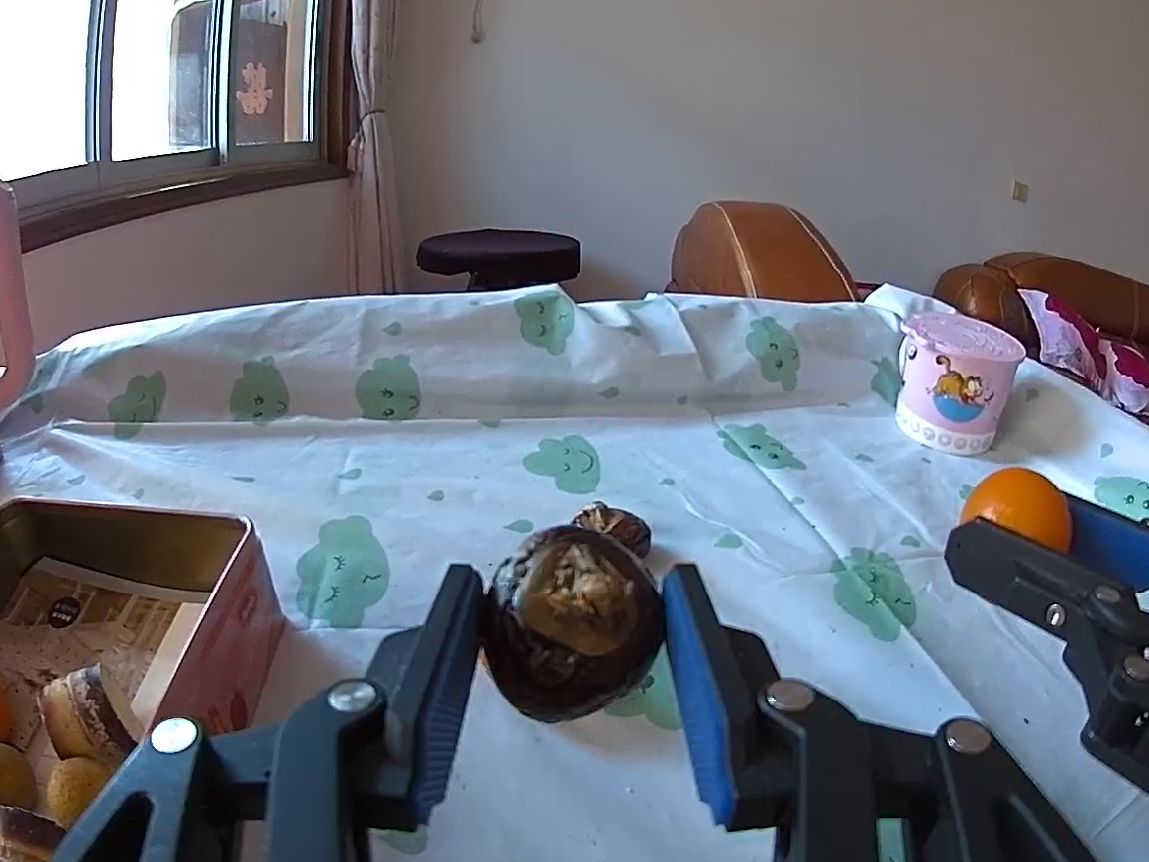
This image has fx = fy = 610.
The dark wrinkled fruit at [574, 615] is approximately 3.6 cm in width.
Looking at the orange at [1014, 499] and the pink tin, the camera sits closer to the orange.
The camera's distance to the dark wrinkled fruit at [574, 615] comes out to 10.7 cm.
